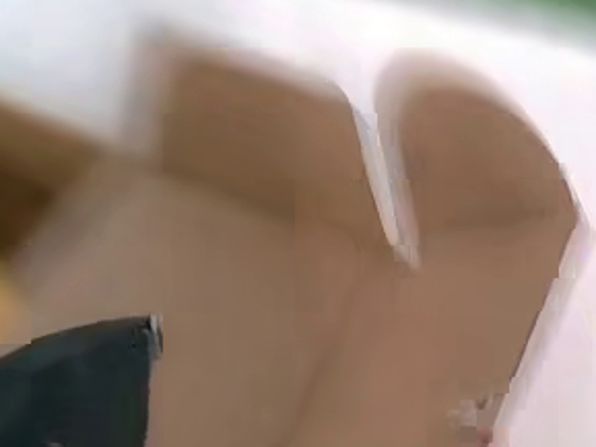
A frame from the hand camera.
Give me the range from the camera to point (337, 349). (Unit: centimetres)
21.2 centimetres
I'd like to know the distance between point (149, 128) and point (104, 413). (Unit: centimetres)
17.6 centimetres
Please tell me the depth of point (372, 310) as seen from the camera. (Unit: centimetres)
21.5 centimetres
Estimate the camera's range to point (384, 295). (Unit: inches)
8.5 inches
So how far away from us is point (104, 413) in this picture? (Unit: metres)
0.086 metres
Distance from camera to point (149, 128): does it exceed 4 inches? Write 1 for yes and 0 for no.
1
